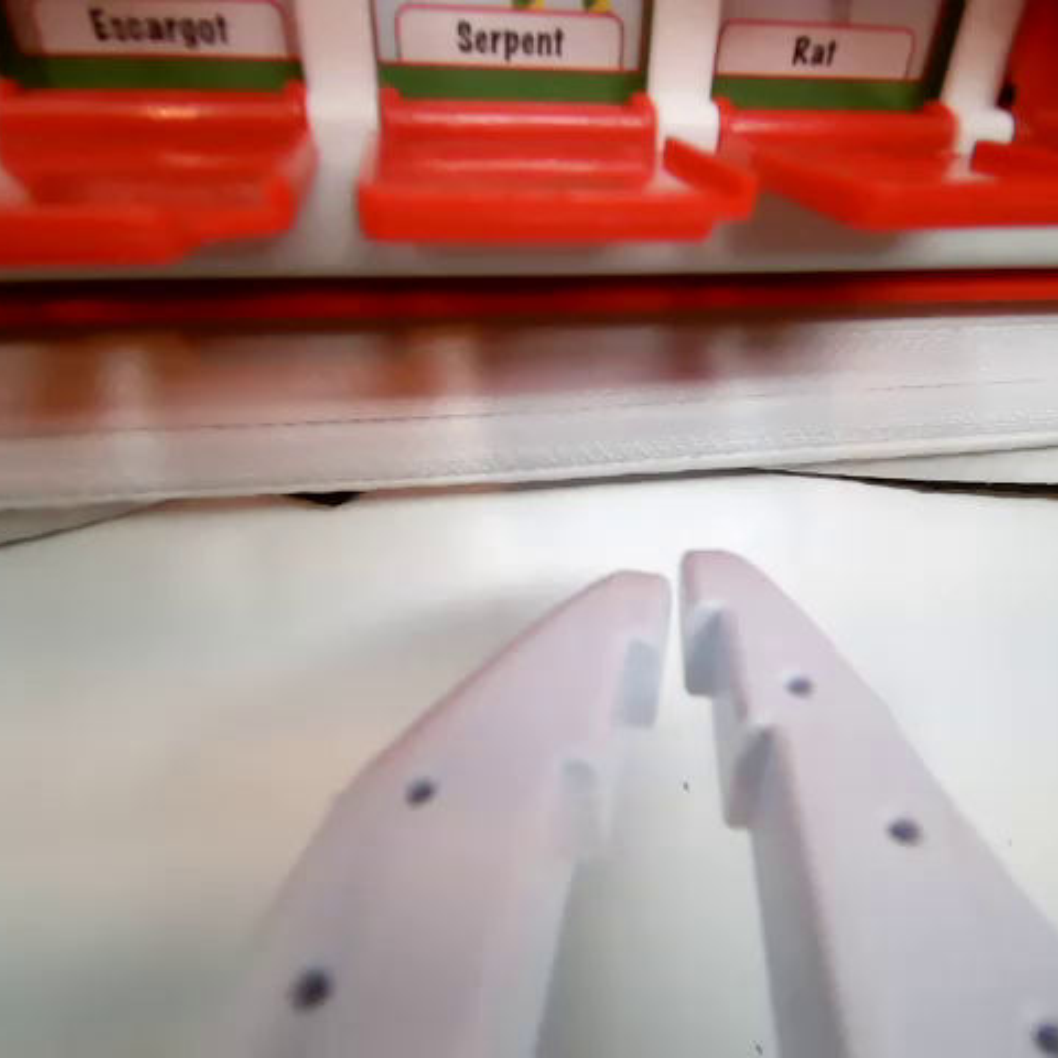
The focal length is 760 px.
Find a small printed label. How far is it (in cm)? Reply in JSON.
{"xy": [757, 49], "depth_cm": 7.9}
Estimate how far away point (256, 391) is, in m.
0.084
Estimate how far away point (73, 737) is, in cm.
8.8
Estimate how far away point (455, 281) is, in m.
0.084
